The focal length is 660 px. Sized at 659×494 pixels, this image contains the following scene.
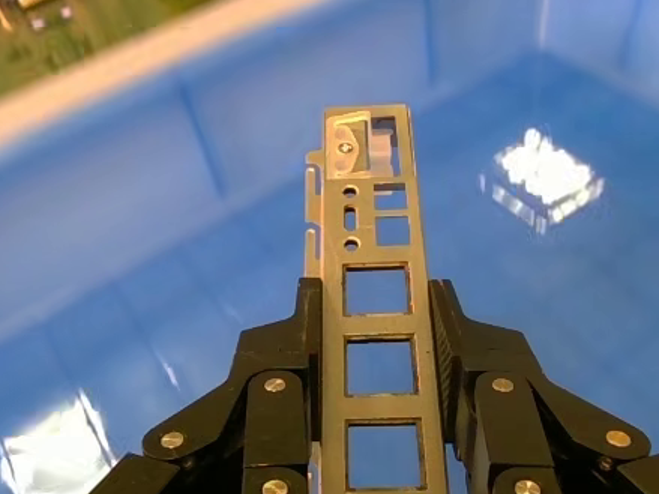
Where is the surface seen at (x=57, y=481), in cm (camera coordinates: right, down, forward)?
(-10.4, 9.0, 24.4)

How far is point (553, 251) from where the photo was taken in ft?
0.907

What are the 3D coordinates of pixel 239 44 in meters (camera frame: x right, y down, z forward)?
(-0.038, -0.086, 0.287)

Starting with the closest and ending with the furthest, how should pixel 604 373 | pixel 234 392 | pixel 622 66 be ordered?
pixel 234 392 → pixel 604 373 → pixel 622 66

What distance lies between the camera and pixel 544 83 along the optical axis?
35.7 centimetres

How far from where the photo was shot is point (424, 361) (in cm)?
14.8

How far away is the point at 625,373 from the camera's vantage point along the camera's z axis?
23.2 centimetres

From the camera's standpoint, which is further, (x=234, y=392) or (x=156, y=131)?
(x=156, y=131)

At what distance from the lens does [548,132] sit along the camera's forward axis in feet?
1.079

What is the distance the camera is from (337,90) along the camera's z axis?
32.9 centimetres

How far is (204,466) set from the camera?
104mm

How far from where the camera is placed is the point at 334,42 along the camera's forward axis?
12.30 inches

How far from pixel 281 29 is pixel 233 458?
22.6 cm

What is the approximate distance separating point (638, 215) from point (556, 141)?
0.198 ft

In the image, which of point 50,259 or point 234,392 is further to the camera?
point 50,259

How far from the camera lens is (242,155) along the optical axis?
12.69 inches

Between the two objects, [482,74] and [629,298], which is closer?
[629,298]

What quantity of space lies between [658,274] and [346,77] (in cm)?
16.9

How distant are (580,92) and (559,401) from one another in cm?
27.1

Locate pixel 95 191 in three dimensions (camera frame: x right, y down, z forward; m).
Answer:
(-0.102, -0.024, 0.289)

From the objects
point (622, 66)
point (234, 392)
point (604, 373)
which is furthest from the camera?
point (622, 66)

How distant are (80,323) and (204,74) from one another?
0.410ft

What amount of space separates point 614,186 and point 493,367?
204mm
